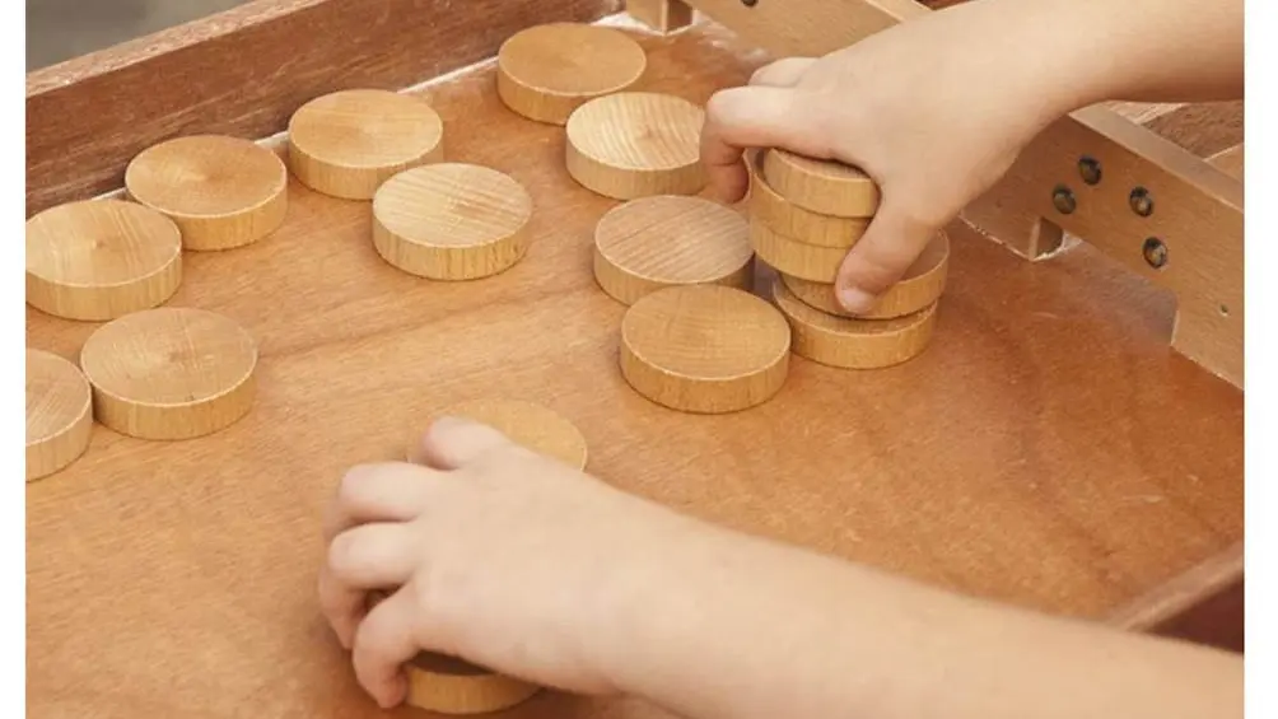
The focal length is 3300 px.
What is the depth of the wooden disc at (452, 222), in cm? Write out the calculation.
Edge pixels: (371, 222), (531, 222)
Real span ≈ 5.2 cm
Apparent span = 531 − 371 = 160 px
Distance = focal length × real span ÷ apparent span = 3300 × 5.2 ÷ 160 = 107.2 cm
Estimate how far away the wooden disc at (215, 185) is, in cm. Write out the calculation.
Edge pixels: (125, 187), (287, 187)
Real span ≈ 5.3 cm
Apparent span = 287 − 125 = 162 px
Distance = focal length × real span ÷ apparent span = 3300 × 5.3 ÷ 162 = 108.0 cm
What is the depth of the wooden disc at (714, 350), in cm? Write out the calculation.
Edge pixels: (618, 347), (791, 347)
Real span ≈ 5.4 cm
Apparent span = 791 − 618 = 173 px
Distance = focal length × real span ÷ apparent span = 3300 × 5.4 ÷ 173 = 103.0 cm
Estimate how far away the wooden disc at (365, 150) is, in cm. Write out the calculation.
Edge pixels: (286, 144), (442, 144)
Real span ≈ 5.3 cm
Apparent span = 442 − 286 = 156 px
Distance = focal length × real span ÷ apparent span = 3300 × 5.3 ÷ 156 = 112.1 cm
